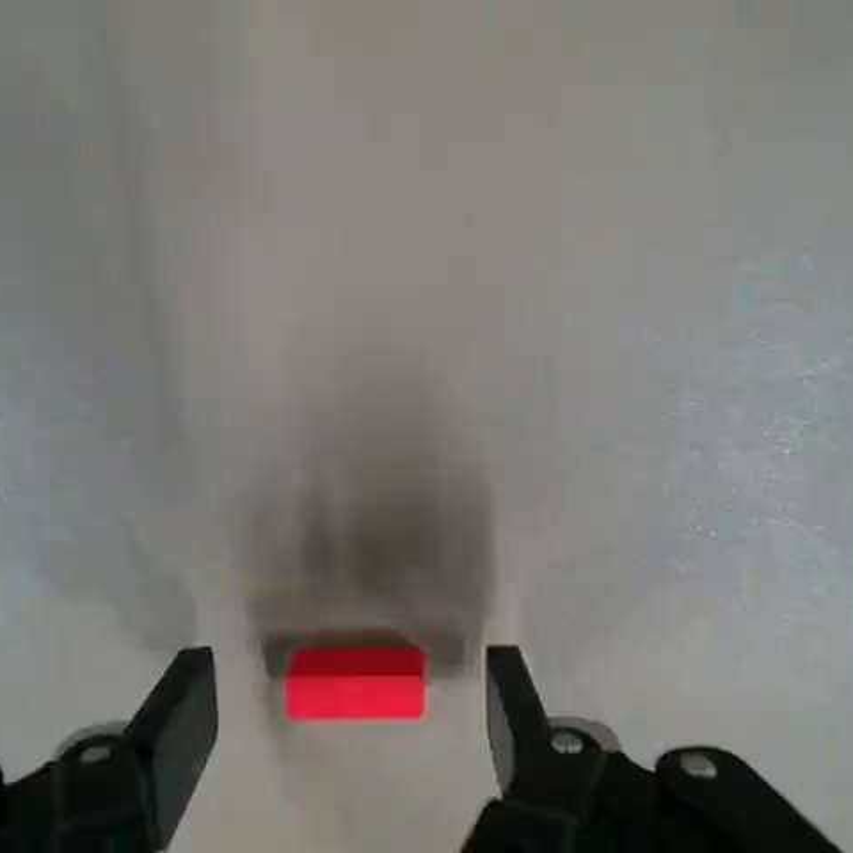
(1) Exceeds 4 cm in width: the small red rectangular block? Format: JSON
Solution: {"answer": false}
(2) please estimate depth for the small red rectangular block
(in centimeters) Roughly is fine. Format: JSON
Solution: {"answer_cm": 16}
